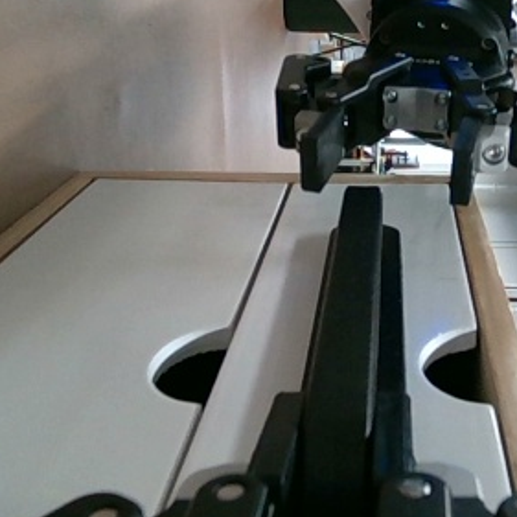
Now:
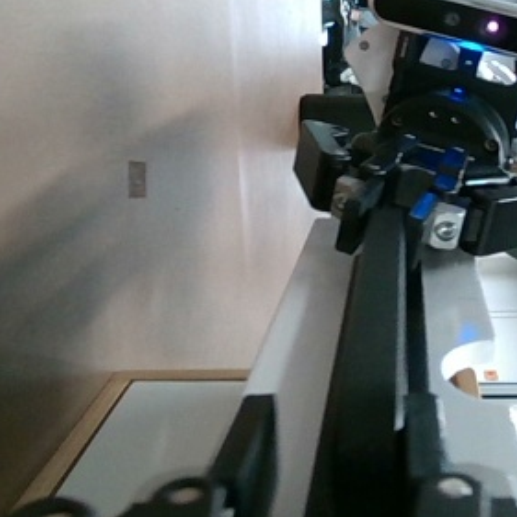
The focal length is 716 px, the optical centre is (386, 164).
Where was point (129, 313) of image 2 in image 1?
[94, 113]
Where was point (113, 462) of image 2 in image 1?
[70, 237]
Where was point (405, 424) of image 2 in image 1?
on the gripper
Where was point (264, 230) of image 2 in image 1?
[244, 97]
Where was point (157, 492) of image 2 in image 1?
on the gripper
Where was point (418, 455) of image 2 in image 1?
on the gripper
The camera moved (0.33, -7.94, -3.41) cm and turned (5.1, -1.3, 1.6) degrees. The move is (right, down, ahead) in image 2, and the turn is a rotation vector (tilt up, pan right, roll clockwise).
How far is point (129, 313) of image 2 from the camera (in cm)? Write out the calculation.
In image 1: (94, 113)
Lens distortion: small
With the camera's turn undone = (94, 113) rotated by (-5.1, 1.3, -1.6) degrees = (113, 185)
Disparity in y = 185 - 313 = -128 px
Pixels from centre = 185 - 164 = 21 px
Depth = (focal length × move down - pixels from centre × move ahead) / disparity = (716 × (-7.94) - 21 × (-3.41)) / (-128) = (-5685.04 - (-71.61)) / (-128) = -5613.43 / (-128) = 43.9 cm
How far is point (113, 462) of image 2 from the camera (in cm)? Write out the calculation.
In image 1: (70, 237)
Lens distortion: small
With the camera's turn undone = (70, 237) rotated by (-5.1, 1.3, -1.6) degrees = (88, 310)
Disparity in y = 310 - 462 = -152 px
Pixels from centre = 310 - 164 = 146 px
Depth = (focal length × move down - pixels from centre × move ahead) / disparity = (716 × (-7.94) - 146 × (-3.41)) / (-152) = (-5685.04 - (-497.86)) / (-152) = -5187.18 / (-152) = 34.1 cm
